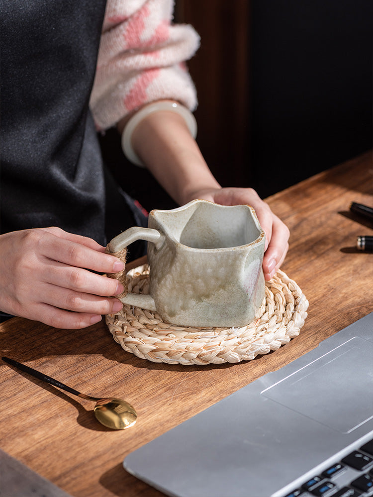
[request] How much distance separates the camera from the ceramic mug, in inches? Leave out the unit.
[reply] 29.9
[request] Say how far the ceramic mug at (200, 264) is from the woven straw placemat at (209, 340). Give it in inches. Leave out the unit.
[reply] 2.8
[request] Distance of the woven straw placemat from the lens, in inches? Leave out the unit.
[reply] 30.7
